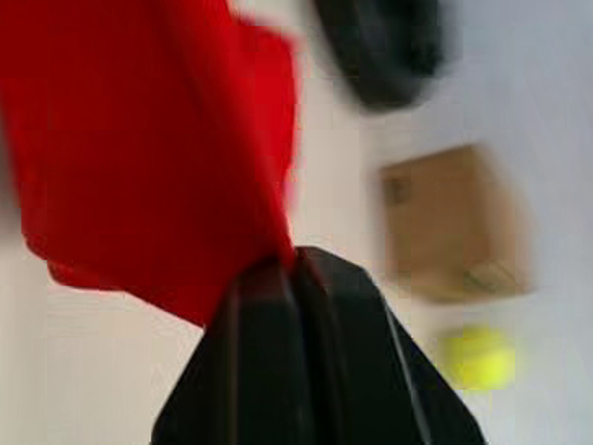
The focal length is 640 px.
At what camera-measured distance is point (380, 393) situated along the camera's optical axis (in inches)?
2.55

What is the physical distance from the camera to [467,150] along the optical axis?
503 mm

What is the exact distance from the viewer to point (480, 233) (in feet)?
1.60

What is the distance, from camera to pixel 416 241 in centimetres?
50.8

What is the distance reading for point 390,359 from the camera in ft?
0.23

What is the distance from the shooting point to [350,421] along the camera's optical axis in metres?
0.06

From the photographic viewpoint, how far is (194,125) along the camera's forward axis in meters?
0.09

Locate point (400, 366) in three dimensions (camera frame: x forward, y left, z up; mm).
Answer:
(68, -11, -15)

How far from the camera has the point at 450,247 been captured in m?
0.50

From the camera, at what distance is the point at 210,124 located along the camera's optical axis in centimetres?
8.5
